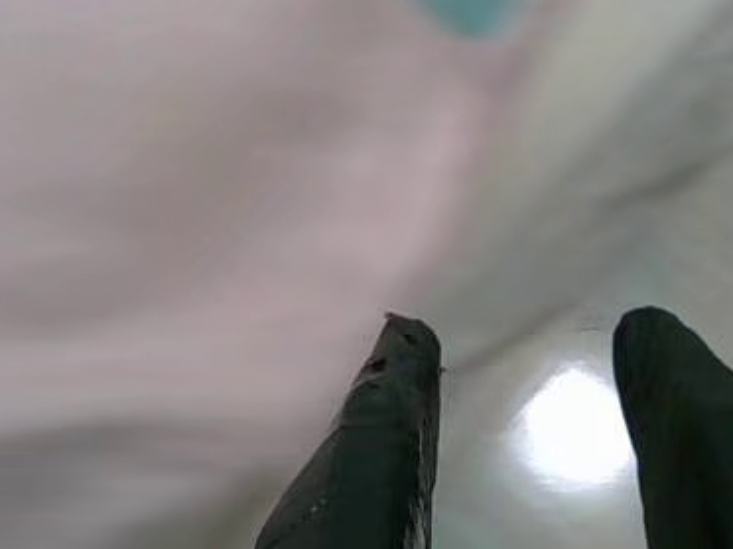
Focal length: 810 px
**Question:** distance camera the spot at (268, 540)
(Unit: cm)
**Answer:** approximately 7.3 centimeters

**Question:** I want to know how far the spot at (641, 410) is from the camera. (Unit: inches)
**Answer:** approximately 3.6 inches

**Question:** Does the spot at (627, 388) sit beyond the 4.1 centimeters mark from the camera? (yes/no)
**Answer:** yes

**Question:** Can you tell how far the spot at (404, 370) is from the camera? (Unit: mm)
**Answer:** approximately 91 millimeters

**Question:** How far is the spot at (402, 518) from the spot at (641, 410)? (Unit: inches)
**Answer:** approximately 1.4 inches

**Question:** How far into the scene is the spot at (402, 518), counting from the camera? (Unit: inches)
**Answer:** approximately 2.7 inches

